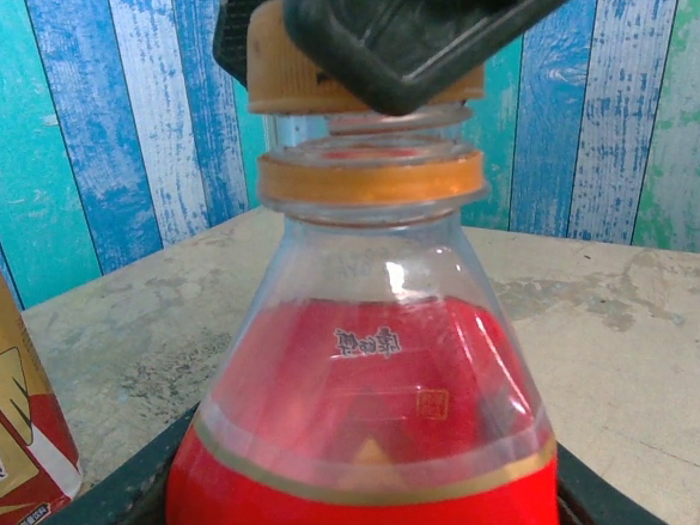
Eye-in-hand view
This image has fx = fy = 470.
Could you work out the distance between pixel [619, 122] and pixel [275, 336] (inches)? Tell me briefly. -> Around 25.5 inches.
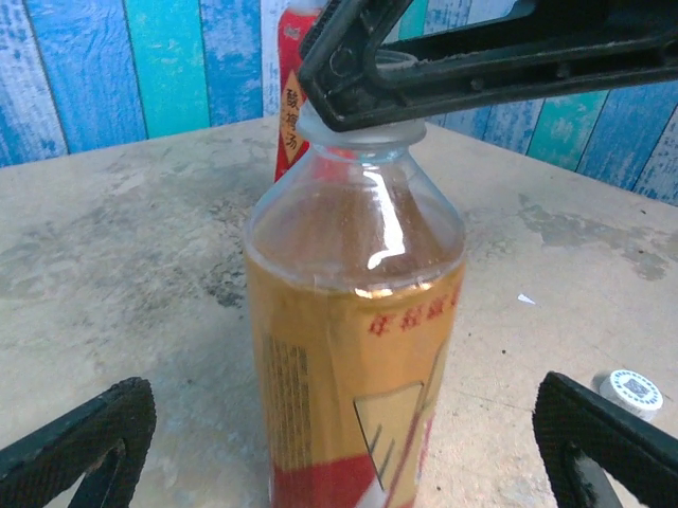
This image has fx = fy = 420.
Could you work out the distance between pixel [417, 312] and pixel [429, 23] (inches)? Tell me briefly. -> Around 29.7 inches.
